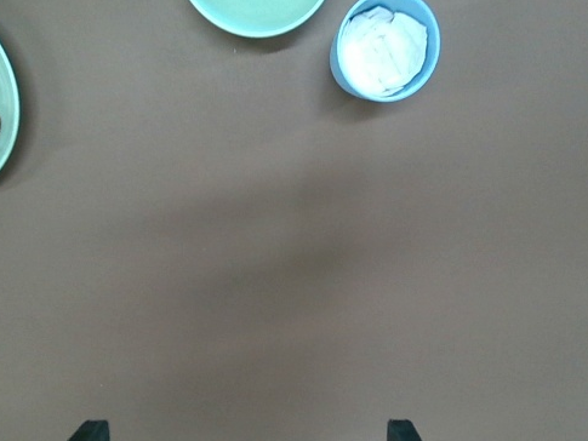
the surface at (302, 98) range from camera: 46.4 cm
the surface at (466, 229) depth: 50.8 cm
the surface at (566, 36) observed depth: 47.2 cm
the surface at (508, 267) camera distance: 52.1 cm
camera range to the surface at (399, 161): 48.5 cm
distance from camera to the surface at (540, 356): 55.1 cm
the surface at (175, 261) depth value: 48.9 cm
